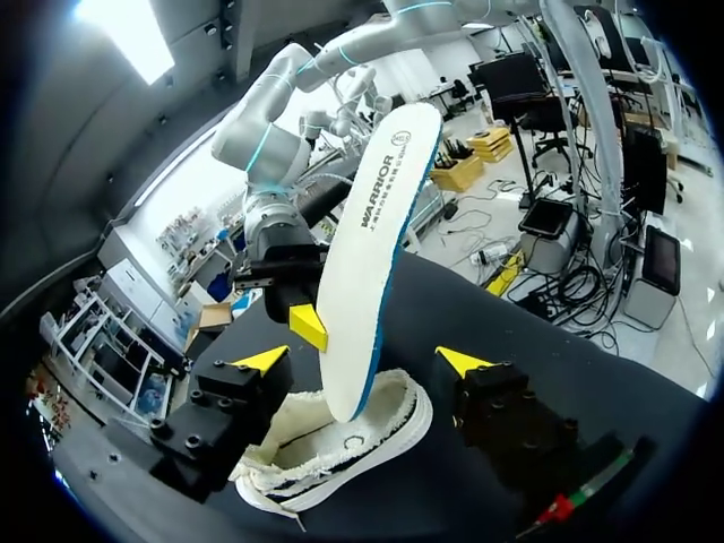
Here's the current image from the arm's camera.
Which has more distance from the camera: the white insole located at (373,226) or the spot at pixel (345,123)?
spot at pixel (345,123)
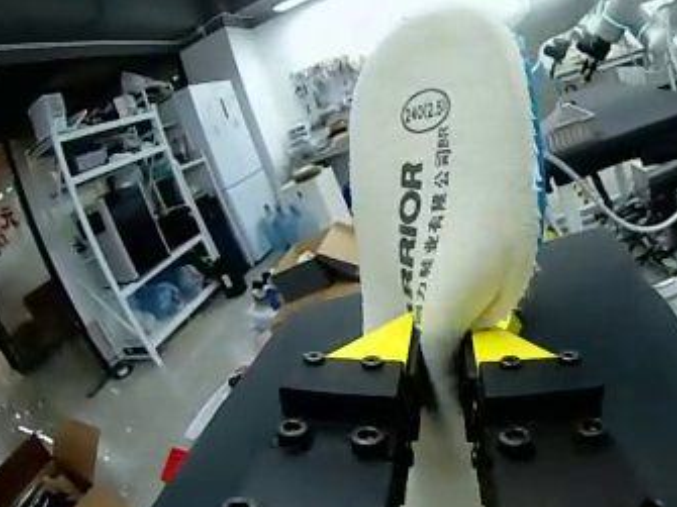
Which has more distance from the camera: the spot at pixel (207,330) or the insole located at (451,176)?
spot at pixel (207,330)
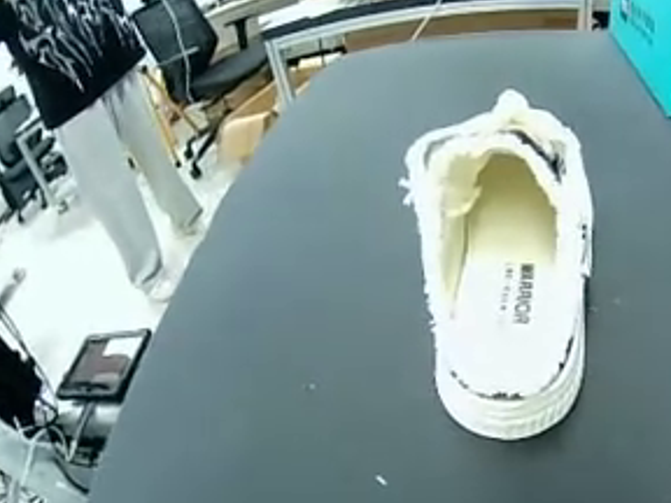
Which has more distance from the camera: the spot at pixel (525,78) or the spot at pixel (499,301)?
spot at pixel (525,78)
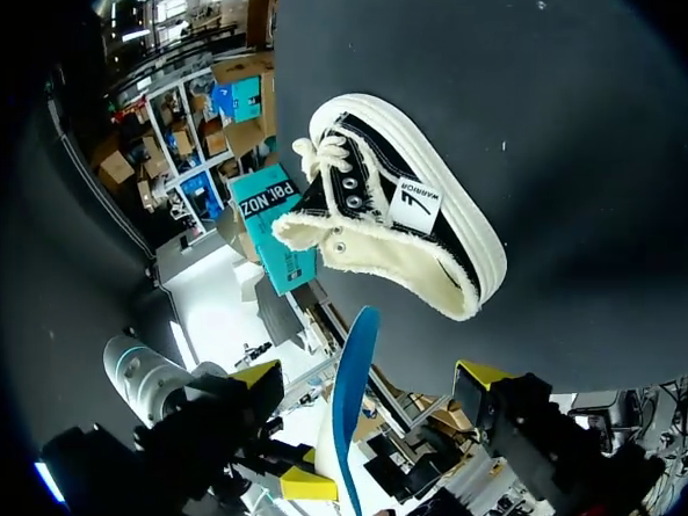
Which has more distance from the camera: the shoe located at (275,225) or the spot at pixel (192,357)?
spot at pixel (192,357)
